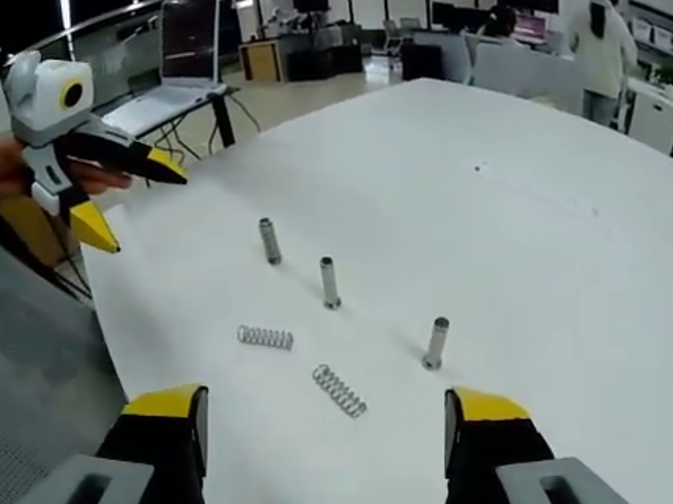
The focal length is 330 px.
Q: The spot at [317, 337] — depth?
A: About 301 millimetres.
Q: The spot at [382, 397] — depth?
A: About 248 millimetres.
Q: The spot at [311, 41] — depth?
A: About 4426 millimetres.
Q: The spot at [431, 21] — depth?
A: About 4284 millimetres.
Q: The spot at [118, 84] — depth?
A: About 4365 millimetres.
